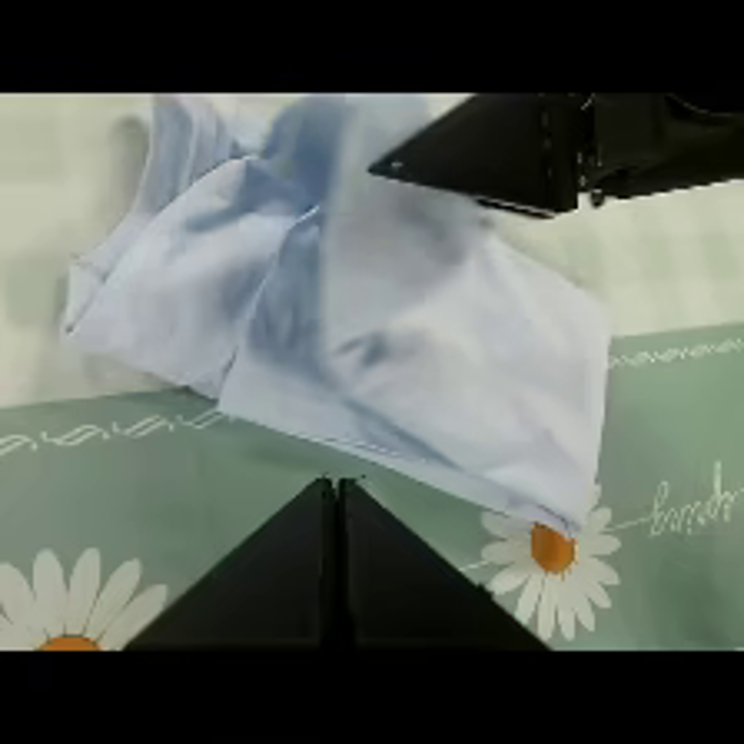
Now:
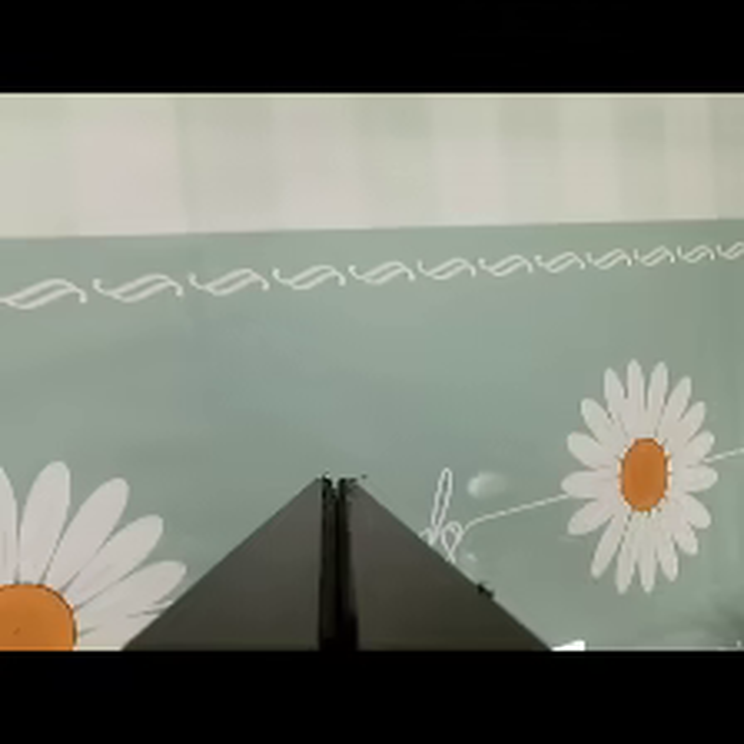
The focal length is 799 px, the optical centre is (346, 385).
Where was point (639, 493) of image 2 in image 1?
[549, 558]
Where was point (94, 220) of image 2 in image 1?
[112, 384]
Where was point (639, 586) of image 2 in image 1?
[560, 635]
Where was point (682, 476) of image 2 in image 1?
[586, 544]
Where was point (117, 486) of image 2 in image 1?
[134, 565]
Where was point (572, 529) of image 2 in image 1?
[494, 589]
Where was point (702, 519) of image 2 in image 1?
[611, 578]
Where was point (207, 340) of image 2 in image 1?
[193, 459]
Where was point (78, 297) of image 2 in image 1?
[101, 435]
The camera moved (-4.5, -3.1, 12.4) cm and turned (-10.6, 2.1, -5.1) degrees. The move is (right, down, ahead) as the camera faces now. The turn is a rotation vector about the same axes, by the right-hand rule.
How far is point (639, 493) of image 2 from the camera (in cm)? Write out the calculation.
Same point in image 1: (549, 558)
Lens distortion: small
Without the rotation = (549, 558) rotated by (10.6, -2.1, 5.1) degrees = (504, 422)
Disparity in x = 504 - 639 = -135 px
Pixels from centre = 504 - 346 = 158 px
Depth = (focal length * move right - pixels from centre * move ahead) / disparity = (799 * (-4.5) - 158 * 12.4) / (-135) = (-3595.5 - 1959.2) / (-135) = -5554.7 / (-135) = 41.1 cm
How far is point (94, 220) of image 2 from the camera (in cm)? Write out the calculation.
Same point in image 1: (112, 384)
Lens distortion: small
Without the rotation = (112, 384) rotated by (10.6, -2.1, 5.1) degrees = (82, 211)
Disparity in x = 82 - 94 = -12 px
Pixels from centre = 82 - 346 = -264 px
Depth = (focal length * move right - pixels from centre * move ahead) / disparity = (799 * (-4.5) - (-264) * 12.4) / (-12) = (-3595.5 - (-3273.6)) / (-12) = -321.9 / (-12) = 26.8 cm
